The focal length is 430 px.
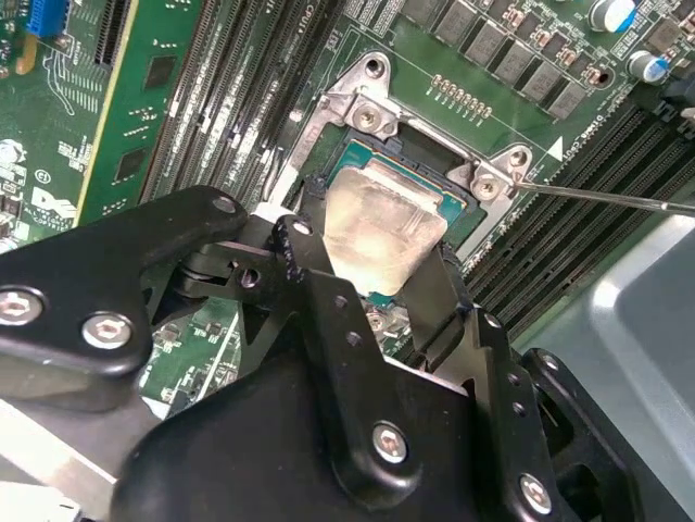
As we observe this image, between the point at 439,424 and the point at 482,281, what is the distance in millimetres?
100

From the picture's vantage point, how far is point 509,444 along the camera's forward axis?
0.074m

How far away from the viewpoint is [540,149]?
0.461 feet

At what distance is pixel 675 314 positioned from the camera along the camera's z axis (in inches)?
5.62

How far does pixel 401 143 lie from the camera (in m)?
0.138

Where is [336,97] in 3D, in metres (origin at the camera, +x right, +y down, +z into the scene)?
(-0.003, -0.049, 0.131)

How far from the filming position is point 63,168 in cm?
14.8

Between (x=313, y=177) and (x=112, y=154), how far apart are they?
0.059 m

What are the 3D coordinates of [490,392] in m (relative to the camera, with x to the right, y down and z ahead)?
(0.029, 0.027, 0.087)

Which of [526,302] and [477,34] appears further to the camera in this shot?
[526,302]

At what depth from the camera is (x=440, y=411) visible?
8.3 cm

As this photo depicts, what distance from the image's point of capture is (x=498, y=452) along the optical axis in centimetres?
7.2

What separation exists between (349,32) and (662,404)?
148 millimetres

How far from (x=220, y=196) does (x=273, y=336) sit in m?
0.038

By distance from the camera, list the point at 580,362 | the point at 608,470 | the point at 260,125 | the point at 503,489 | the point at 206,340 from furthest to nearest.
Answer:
the point at 206,340
the point at 580,362
the point at 260,125
the point at 608,470
the point at 503,489

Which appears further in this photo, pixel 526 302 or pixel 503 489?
pixel 526 302

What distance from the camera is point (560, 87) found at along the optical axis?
0.409 feet

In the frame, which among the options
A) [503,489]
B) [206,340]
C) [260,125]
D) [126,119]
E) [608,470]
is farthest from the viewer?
[206,340]

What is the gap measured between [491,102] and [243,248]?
8.8 centimetres

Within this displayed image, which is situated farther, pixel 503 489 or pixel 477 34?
pixel 477 34

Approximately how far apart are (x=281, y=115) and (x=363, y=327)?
0.081 meters

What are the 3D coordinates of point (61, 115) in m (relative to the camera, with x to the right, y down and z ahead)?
(-0.092, -0.046, 0.137)

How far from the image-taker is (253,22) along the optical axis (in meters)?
0.120
